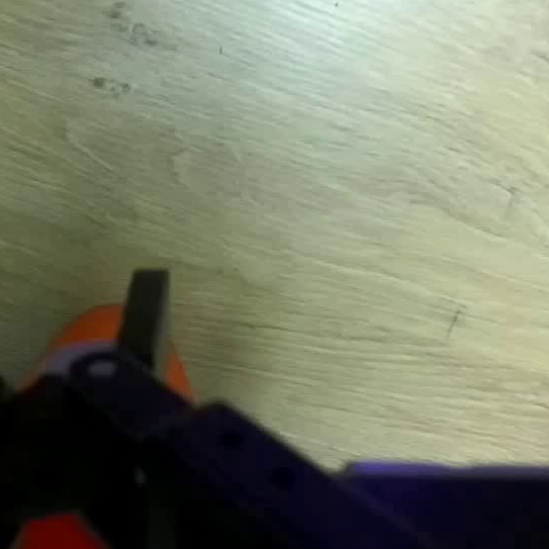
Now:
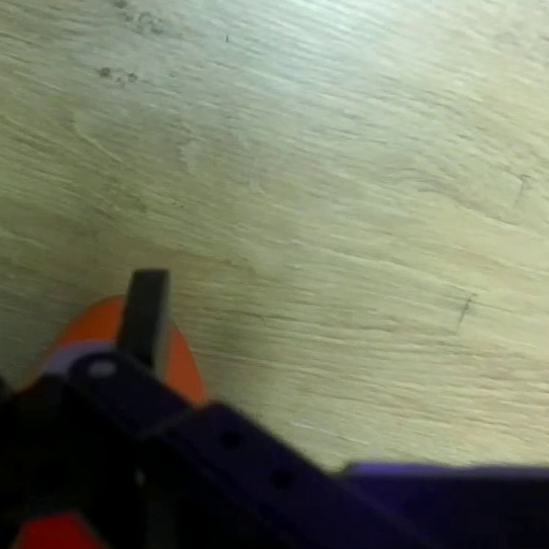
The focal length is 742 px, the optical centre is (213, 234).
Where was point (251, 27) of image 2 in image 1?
[244, 39]
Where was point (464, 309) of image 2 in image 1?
[453, 321]
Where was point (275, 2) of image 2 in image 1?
[268, 15]
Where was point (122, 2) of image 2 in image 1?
[116, 13]
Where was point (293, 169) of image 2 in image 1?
[285, 180]
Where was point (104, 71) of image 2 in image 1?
[98, 81]
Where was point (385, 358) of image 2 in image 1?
[375, 368]
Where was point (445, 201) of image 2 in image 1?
[435, 213]
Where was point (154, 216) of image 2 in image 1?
[146, 226]
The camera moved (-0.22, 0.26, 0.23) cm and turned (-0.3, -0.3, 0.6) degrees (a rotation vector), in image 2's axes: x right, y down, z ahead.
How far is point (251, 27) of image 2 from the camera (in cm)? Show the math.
Match in image 1: (244, 39)
Lens distortion: small
Without the rotation = (244, 39) rotated by (0.3, 0.3, -0.6) degrees = (246, 34)
Parallax in y = 34 − 27 = 7 px, too small to triangulate
Depth by eye ≈ 32.6 cm
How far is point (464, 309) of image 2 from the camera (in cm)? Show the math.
Match in image 1: (453, 321)
Lens distortion: small
Without the rotation = (453, 321) rotated by (0.3, 0.3, -0.6) degrees = (458, 315)
Parallax in x = 458 − 464 = -6 px, too small to triangulate
Depth by eye ≈ 36.2 cm
